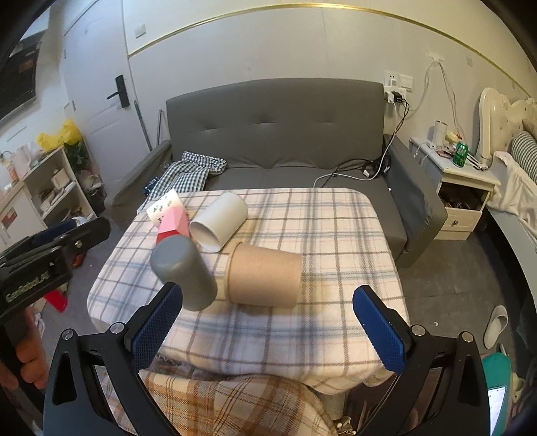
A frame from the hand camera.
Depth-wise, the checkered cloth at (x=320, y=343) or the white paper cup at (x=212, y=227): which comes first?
the checkered cloth
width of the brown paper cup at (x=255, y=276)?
8.7cm
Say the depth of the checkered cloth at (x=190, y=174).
89.2cm
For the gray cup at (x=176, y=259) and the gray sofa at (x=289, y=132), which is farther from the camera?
the gray sofa
